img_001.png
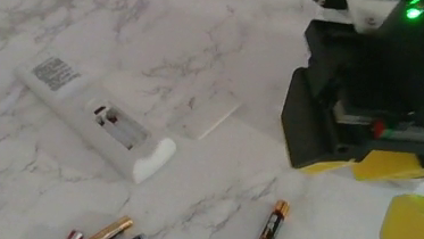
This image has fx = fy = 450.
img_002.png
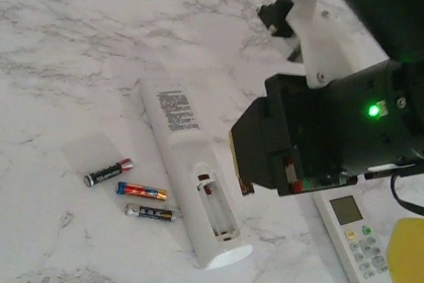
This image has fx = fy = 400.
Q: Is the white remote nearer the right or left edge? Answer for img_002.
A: right
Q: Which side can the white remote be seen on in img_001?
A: left
